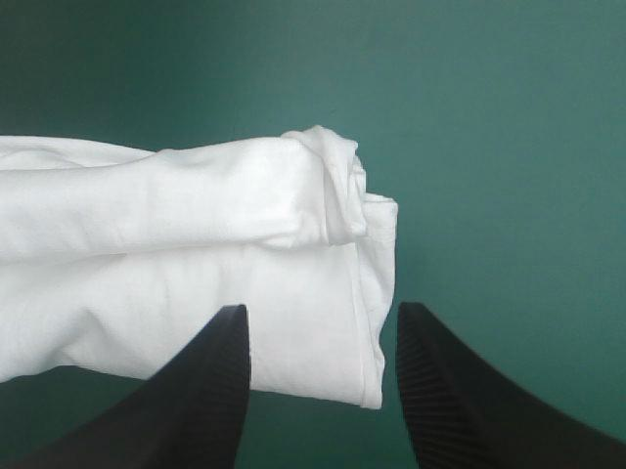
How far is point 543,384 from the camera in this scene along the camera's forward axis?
0.241m

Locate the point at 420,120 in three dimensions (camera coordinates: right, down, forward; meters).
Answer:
(0.053, -0.045, 0.238)

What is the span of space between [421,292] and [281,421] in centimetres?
9.7

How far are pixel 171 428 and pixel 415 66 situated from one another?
0.684 feet

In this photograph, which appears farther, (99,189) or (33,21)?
(33,21)

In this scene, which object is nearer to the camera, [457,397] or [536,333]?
[457,397]

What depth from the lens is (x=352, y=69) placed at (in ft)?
0.784

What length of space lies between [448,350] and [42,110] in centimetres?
23.9

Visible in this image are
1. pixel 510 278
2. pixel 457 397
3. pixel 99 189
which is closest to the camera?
pixel 457 397

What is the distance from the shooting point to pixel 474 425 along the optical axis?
0.227 feet

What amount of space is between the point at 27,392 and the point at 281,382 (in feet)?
0.456

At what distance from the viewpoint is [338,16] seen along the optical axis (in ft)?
0.779

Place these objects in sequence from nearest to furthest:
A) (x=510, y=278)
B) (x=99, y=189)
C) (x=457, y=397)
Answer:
(x=457, y=397), (x=99, y=189), (x=510, y=278)

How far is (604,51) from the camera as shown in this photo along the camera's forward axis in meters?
0.232

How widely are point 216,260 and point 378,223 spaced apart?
76mm

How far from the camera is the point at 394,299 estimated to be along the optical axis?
0.797 ft

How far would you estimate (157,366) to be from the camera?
0.212m

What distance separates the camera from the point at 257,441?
9.84 inches

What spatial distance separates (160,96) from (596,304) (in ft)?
0.783

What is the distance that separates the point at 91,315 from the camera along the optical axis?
21.0 cm

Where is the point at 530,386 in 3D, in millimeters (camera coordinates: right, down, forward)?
(108, 87, 242)

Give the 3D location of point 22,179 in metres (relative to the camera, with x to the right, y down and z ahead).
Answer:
(-0.117, -0.013, 0.197)
